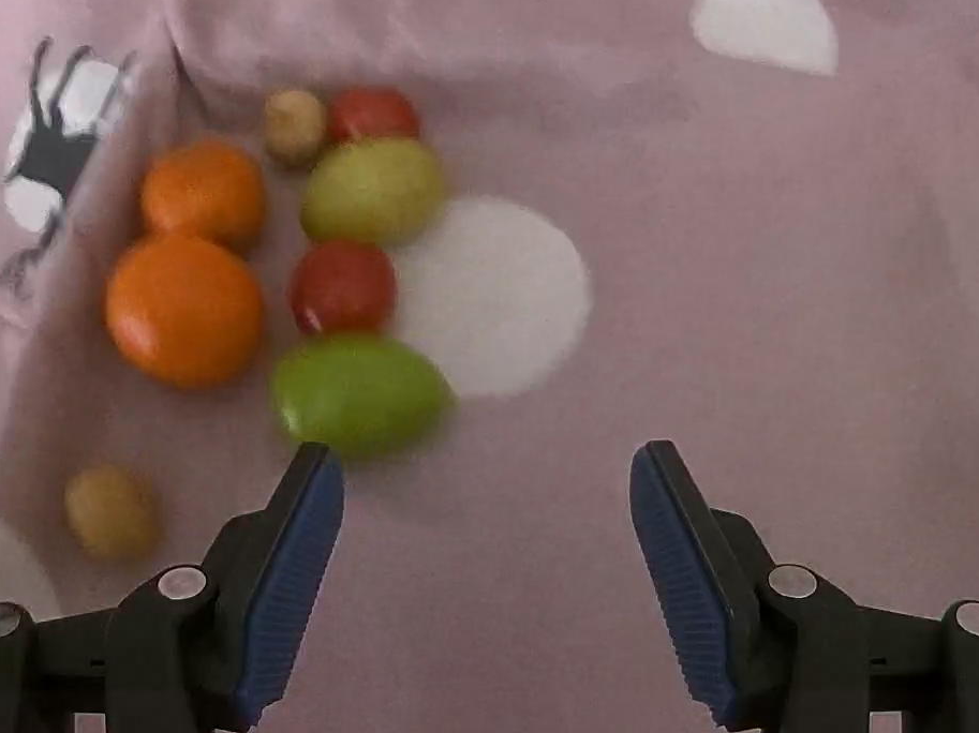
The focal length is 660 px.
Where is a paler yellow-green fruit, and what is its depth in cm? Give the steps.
Pixel: (367, 191)
Edges: (305, 192), (447, 192)
Apparent size = 447 - 305 = 142 px
Physical size ~ 4.2 cm
Distance from the camera = focal length * physical size / apparent size = 660 * 4.2 / 142 = 19.5 cm
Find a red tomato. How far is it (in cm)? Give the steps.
Pixel: (343, 287)
Edges: (290, 287), (397, 287)
Apparent size = 397 - 290 = 107 px
Physical size ~ 2.9 cm
Distance from the camera = focal length * physical size / apparent size = 660 * 2.9 / 107 = 17.9 cm
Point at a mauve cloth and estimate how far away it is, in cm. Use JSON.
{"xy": [885, 200], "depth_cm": 19.1}
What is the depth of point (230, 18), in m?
0.208
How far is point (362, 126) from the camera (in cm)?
20.6
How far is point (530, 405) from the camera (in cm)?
17.8
